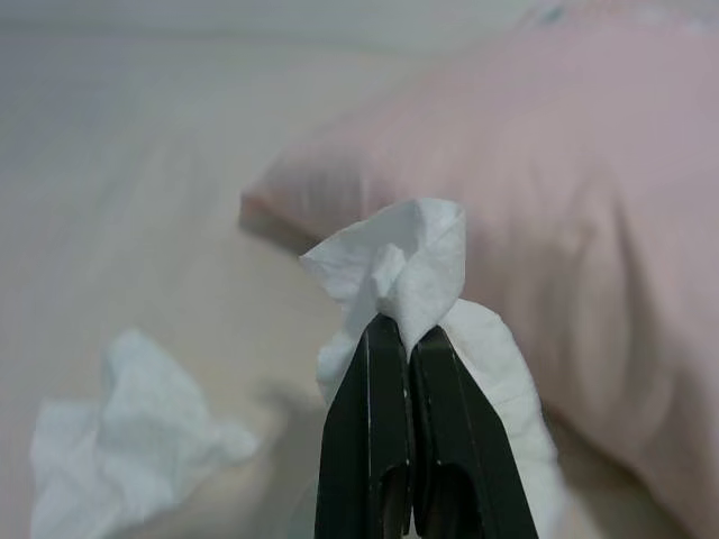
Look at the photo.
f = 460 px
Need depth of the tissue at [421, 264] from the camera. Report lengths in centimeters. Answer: About 9.9 cm
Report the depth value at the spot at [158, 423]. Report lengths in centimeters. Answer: About 20.5 cm
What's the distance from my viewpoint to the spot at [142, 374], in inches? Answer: About 8.7 in
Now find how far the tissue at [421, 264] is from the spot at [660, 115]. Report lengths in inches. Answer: About 7.6 in
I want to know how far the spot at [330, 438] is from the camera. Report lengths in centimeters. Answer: About 7.1 cm
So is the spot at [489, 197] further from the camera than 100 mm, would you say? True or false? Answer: True
